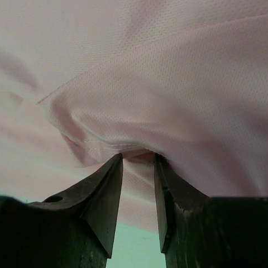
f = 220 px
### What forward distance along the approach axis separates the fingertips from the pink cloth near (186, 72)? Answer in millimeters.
19 mm

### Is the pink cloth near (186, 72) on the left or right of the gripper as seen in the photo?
Right

